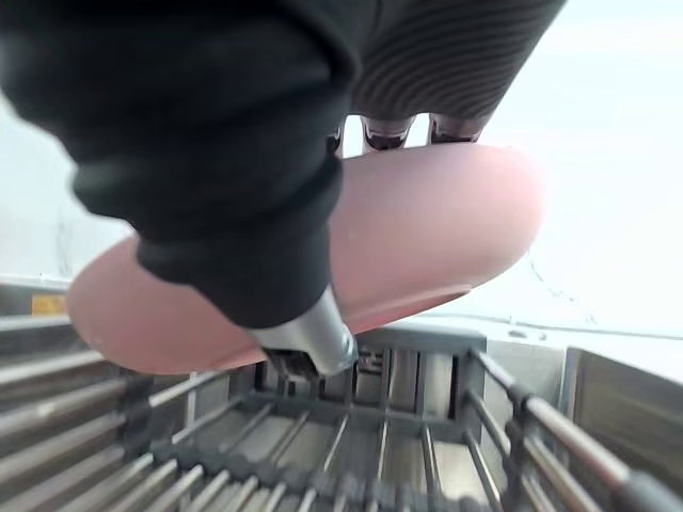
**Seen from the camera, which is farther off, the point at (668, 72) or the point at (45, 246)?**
point at (45, 246)

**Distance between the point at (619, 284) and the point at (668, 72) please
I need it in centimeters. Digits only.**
27.9

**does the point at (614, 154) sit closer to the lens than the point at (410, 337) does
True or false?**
False

